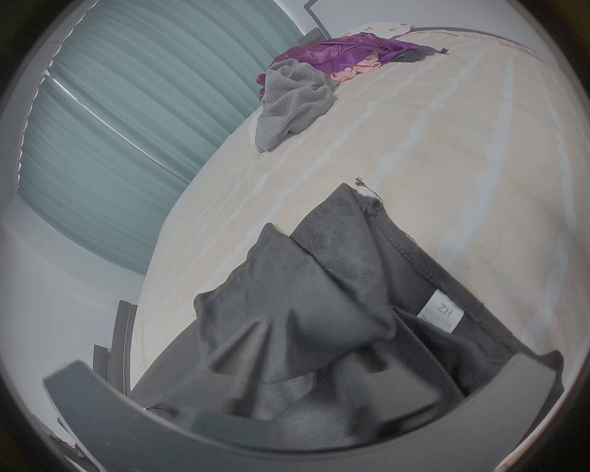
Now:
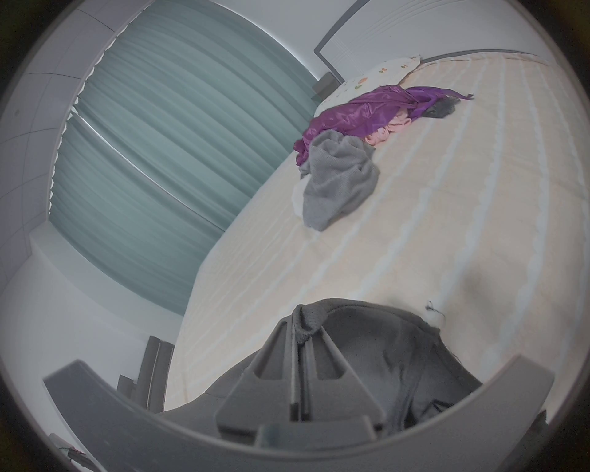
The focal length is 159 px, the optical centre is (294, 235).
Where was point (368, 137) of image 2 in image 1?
[333, 74]
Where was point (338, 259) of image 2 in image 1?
[279, 168]
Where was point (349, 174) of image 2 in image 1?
[299, 90]
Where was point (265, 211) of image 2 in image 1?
[227, 152]
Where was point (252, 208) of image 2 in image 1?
[217, 155]
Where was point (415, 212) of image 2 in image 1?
[360, 118]
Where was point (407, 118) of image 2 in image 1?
[376, 62]
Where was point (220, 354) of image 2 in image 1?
[168, 289]
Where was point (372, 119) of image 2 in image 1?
[341, 59]
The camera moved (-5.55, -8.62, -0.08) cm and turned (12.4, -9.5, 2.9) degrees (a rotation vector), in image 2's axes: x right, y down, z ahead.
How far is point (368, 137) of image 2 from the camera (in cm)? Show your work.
In image 1: (333, 74)
Lens distortion: too large to triangulate
Depth by eye ≈ 33.9 cm
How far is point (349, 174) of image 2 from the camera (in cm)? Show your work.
In image 1: (299, 90)
Lens distortion: too large to triangulate
Depth by eye ≈ 24.3 cm
